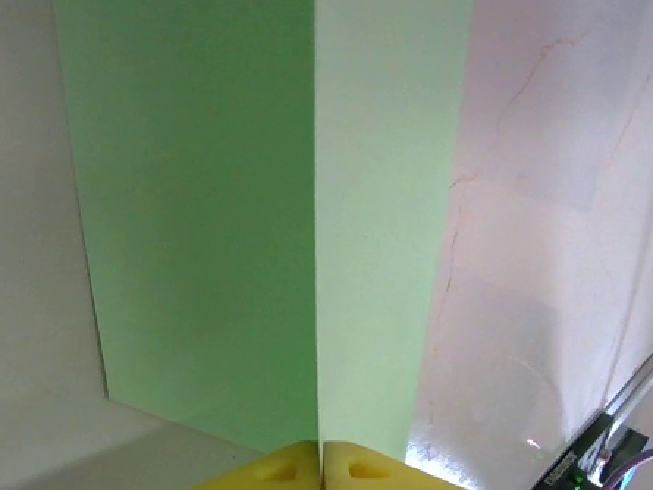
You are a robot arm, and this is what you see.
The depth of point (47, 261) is 83 millimeters.
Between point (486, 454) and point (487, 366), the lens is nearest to point (487, 366).
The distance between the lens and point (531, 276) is 235 millimeters.
